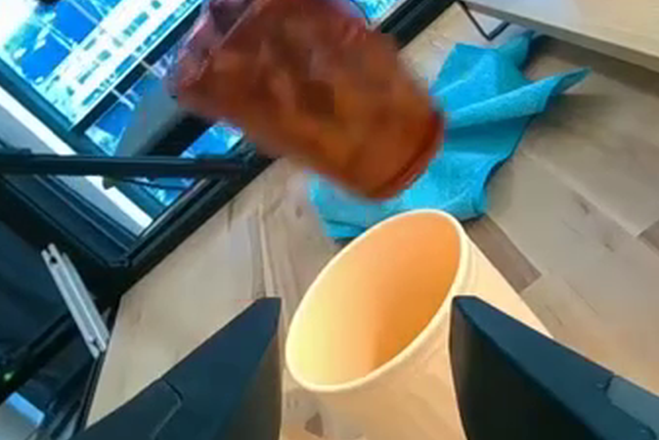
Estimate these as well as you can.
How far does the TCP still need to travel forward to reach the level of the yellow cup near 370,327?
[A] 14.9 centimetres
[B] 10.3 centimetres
[A] 14.9 centimetres
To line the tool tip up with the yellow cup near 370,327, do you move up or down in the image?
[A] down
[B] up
[A] down
